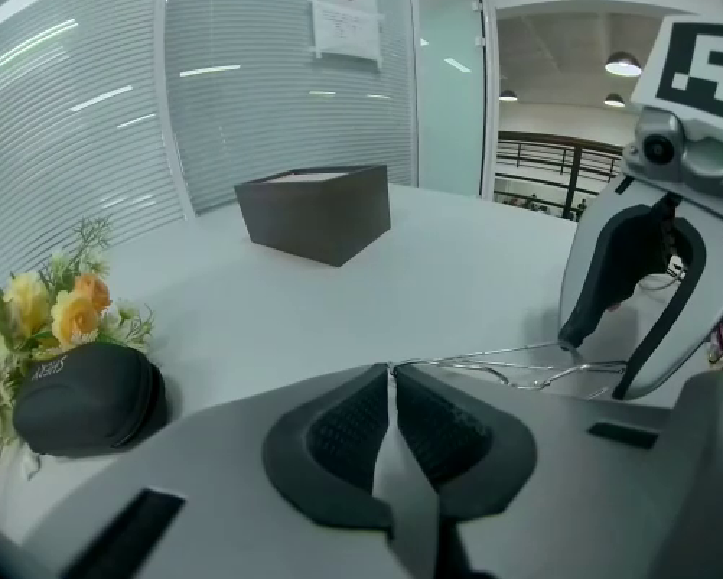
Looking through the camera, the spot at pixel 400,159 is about 1025 millimeters away.
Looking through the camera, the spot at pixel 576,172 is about 1157 millimeters away.
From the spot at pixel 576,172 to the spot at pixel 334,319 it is 2306 millimeters.
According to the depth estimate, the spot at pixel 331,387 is 84 millimeters from the camera.
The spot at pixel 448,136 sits 1190 millimeters from the camera.
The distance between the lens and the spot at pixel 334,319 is 186 millimeters.
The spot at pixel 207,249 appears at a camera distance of 356 millimeters.
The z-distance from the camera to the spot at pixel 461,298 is 184 millimeters.
